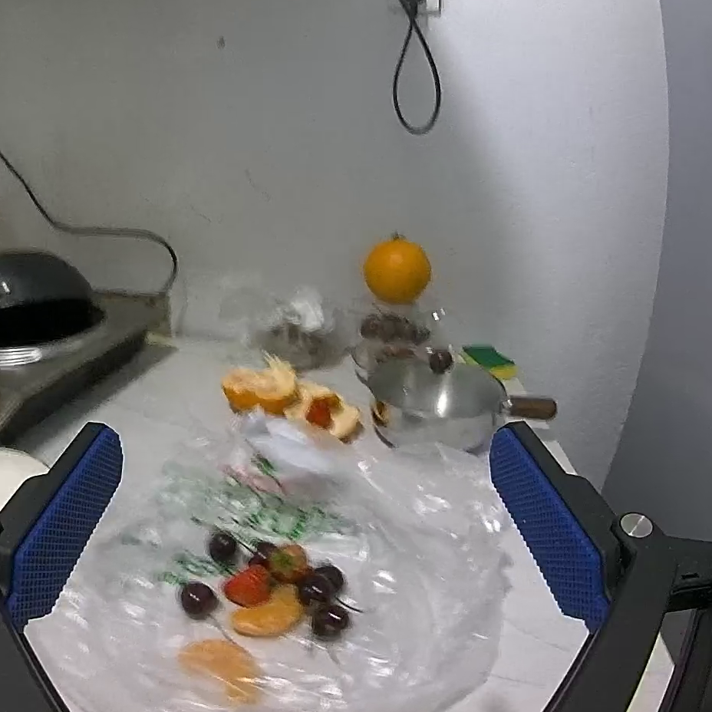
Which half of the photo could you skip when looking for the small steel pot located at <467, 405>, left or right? left
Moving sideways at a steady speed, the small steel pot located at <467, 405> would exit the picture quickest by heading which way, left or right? right
